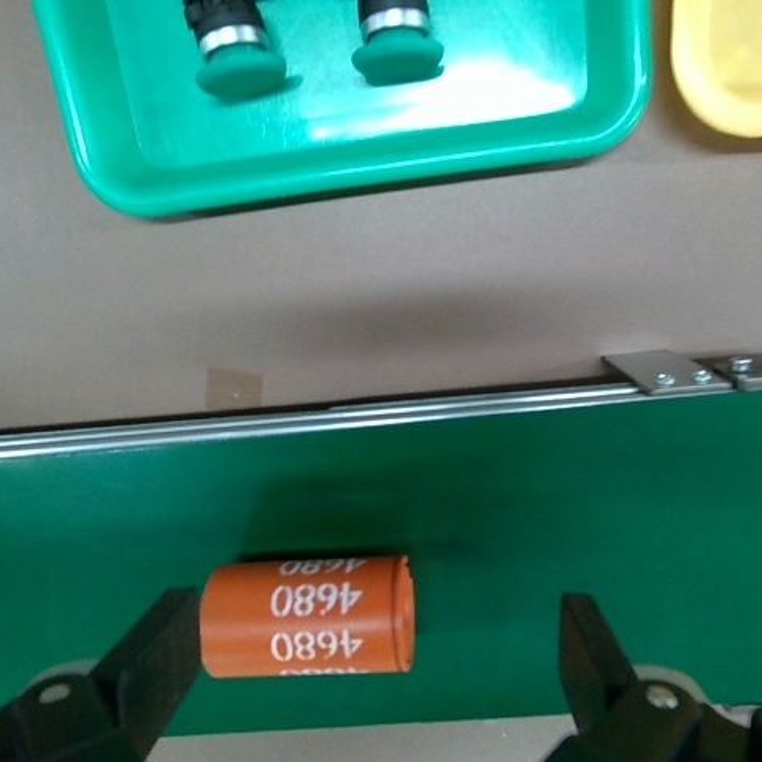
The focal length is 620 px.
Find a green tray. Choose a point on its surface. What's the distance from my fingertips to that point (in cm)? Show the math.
Where the fingertips would meet: pixel (386, 607), depth ≈ 16.4 cm
Green tray: pixel (543, 80), depth ≈ 27.6 cm
Forward = object depth − fingertip depth = 27.6 − 16.4 = 11.2 cm
Right of the fingertips ≈ 6.4 cm
Down from the fingertips ≈ -19.7 cm
Straight-line distance = √(forward² + right² + down²) = √(11.2² + 6.4² + (-19.7)²) = 23.5 cm
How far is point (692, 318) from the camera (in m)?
0.30
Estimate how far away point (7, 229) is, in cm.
30.2
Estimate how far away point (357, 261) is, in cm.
30.1
